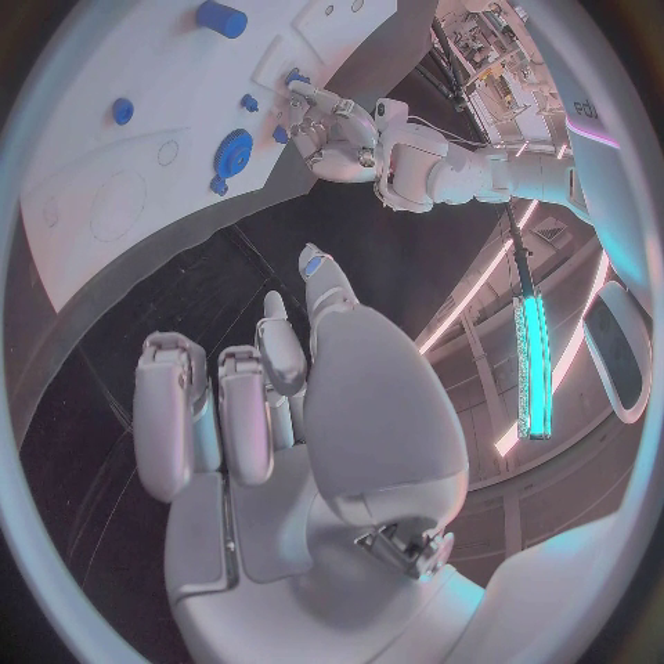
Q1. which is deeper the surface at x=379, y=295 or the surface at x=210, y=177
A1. surface at x=379, y=295

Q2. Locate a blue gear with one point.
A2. x=235, y=147

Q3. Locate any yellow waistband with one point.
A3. Not in view.

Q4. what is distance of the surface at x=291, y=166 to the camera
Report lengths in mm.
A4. 396

